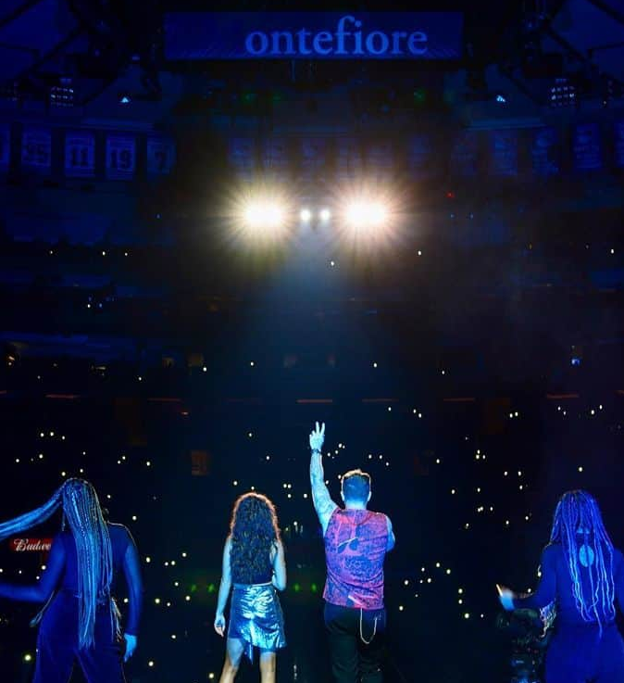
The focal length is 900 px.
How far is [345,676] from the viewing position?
5583 mm

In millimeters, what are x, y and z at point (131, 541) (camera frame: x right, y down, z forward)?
(-1172, 1295, 5731)

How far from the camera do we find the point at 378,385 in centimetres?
1350

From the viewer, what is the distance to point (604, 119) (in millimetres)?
19772

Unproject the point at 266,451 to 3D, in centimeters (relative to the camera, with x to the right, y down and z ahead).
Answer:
(-66, 159, 1289)

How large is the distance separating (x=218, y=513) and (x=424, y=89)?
7.56 metres

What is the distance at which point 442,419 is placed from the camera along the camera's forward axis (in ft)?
42.8

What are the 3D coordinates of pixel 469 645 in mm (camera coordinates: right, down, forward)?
(1969, 3786, 11038)

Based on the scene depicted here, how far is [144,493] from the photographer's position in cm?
1276

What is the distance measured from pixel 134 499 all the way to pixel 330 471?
112 inches

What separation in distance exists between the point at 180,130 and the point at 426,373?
355 inches

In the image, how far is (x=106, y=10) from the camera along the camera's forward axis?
33.2ft

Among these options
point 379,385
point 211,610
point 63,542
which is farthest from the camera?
point 379,385

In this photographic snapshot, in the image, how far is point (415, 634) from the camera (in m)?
11.2

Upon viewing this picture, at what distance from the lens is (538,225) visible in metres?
18.8

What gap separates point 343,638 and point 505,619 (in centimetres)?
146

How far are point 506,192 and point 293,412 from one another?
28.0 feet

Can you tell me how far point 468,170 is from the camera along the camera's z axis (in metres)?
20.0

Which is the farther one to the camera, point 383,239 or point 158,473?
point 383,239

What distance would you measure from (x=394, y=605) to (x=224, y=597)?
5.47m

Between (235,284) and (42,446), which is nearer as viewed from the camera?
(42,446)

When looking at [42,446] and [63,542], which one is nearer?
[63,542]

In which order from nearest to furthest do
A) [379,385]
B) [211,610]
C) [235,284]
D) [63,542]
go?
1. [63,542]
2. [211,610]
3. [379,385]
4. [235,284]
